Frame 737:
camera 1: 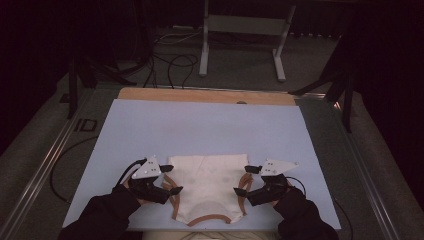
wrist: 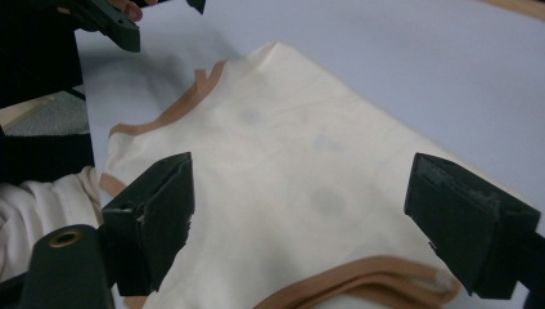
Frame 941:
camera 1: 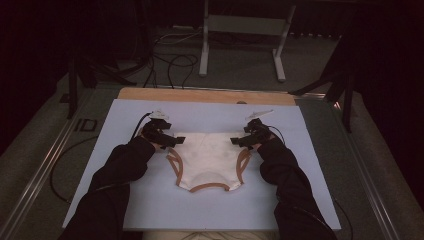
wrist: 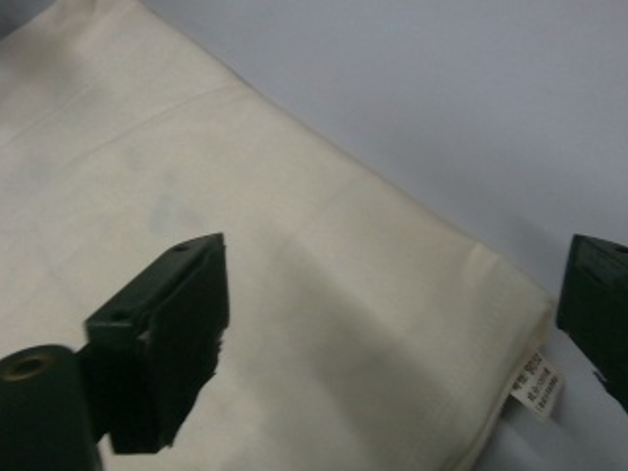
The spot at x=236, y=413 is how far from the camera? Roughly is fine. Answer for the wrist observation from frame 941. About 126 mm from the camera.
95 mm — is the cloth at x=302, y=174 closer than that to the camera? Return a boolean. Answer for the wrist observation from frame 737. false
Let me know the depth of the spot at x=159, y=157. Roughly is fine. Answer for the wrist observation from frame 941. Looks like 180 mm.
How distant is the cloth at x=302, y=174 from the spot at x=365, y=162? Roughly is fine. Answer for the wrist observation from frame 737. It's about 49 mm.
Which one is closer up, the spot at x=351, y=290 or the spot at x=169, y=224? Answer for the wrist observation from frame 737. Going with the spot at x=169, y=224.
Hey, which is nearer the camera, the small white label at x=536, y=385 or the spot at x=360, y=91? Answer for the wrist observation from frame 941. Should be the small white label at x=536, y=385.
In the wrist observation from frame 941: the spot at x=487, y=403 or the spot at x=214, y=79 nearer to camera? It's the spot at x=487, y=403.
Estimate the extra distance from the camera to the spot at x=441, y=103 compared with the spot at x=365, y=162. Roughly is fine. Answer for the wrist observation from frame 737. by 34 mm
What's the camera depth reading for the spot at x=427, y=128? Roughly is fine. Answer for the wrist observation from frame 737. About 231 mm from the camera.
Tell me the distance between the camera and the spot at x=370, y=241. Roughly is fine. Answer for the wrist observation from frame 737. That's 175 mm.
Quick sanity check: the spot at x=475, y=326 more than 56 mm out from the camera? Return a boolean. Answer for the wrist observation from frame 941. true
